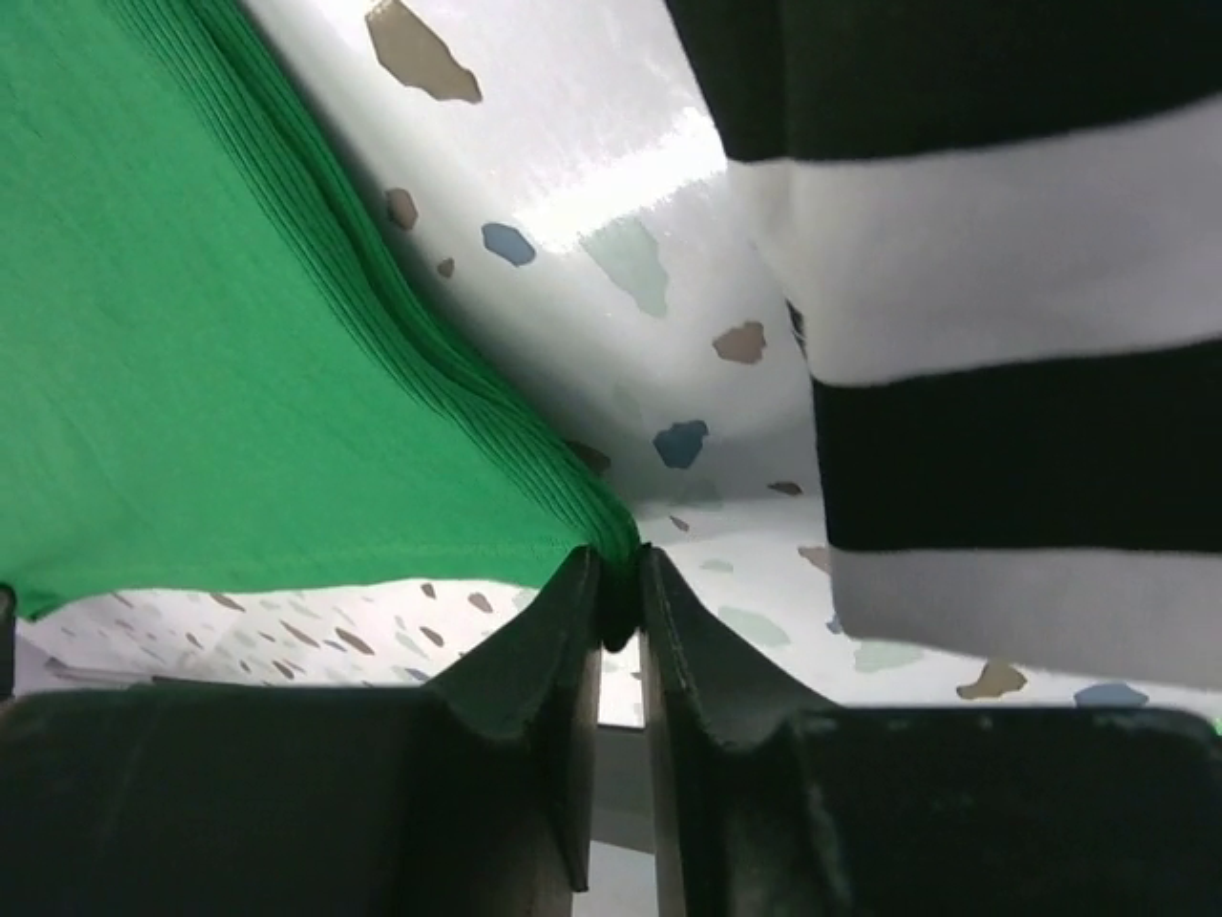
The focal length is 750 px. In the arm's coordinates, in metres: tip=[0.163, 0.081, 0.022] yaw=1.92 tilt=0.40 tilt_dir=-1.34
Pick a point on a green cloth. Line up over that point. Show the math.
Green cloth: at (239, 409)
Where the gripper would land: (621, 556)
Error right in the image ≈ -0.109 m
Error up in the image ≈ -0.008 m (measured in the arm's xy plane; from this camera angle, the point appears above the landing spot)
Image right, in the arm's axes = (cos(yaw), sin(yaw)) = (cos(1.92), sin(1.92)) = (-0.342, 0.940)
Image up, in the arm's axes = (-sin(yaw), cos(yaw)) = (-0.940, -0.342)
Move = error right × image right + error up × image up = -0.109 × (-0.342, 0.940) + (-0.008) × (-0.940, -0.342) = (0.045, -0.100) m
New position = tip + move = (0.163, 0.081) + (0.045, -0.100) = (0.208, -0.019) m
Distance to move = √(0.045² + (-0.100)²) = 0.110 m
Lined up to begin with (within 0.02 m)? 0.110 ≥ 0.02, so no
